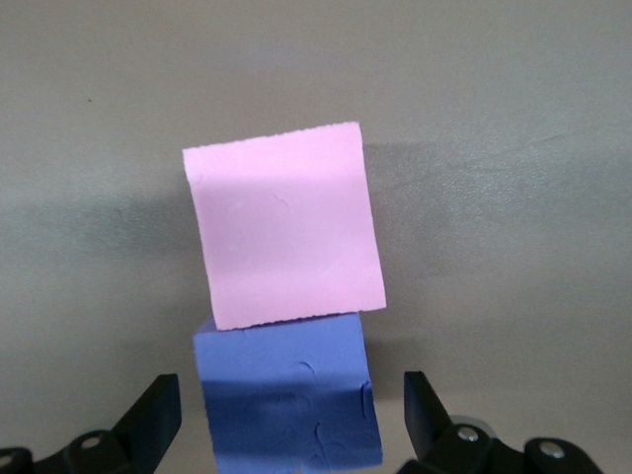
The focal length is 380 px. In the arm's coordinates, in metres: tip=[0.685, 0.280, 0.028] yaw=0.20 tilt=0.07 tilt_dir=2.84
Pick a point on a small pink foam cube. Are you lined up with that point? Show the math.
Small pink foam cube: at (282, 225)
Going straight down, the gripper lands at: (293, 377)
Offset right in the image ≈ 0.002 m
Offset up in the image ≈ 0.067 m
Image right, in the arm's axes = (cos(yaw), sin(yaw)) = (cos(0.20), sin(0.20)) = (0.980, 0.199)
Image up, in the arm's axes = (-sin(yaw), cos(yaw)) = (-0.199, 0.980)
Move = offset right × image right + offset up × image up = 0.002 × (0.980, 0.199) + 0.067 × (-0.199, 0.980) = (-0.011, 0.066) m
New position = tip + move = (0.685, 0.280) + (-0.011, 0.066) = (0.674, 0.346) m
Distance to move = √((-0.011)² + 0.066²) = 0.067 m
Lined up (within 0.02 m)? 0.067 ≥ 0.02, so no
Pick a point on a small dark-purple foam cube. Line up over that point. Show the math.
Small dark-purple foam cube: at (286, 401)
Going straight down, the gripper lands at: (293, 377)
Offset right in the image ≈ 0.003 m
Offset up in the image ≈ 0.008 m, ignoring height (the point only appears below the landing spot because of the viewpoint)
Image right, in the arm's axes = (cos(yaw), sin(yaw)) = (cos(0.20), sin(0.20)) = (0.980, 0.199)
Image up, in the arm's axes = (-sin(yaw), cos(yaw)) = (-0.199, 0.980)
Move = offset right × image right + offset up × image up = 0.003 × (0.980, 0.199) + 0.008 × (-0.199, 0.980) = (0.001, 0.008) m
New position = tip + move = (0.685, 0.280) + (0.001, 0.008) = (0.686, 0.288) m
Distance to move = √(0.001² + 0.008²) = 0.008 m
Lined up already (within 0.02 m)? 0.008 < 0.02, so yes
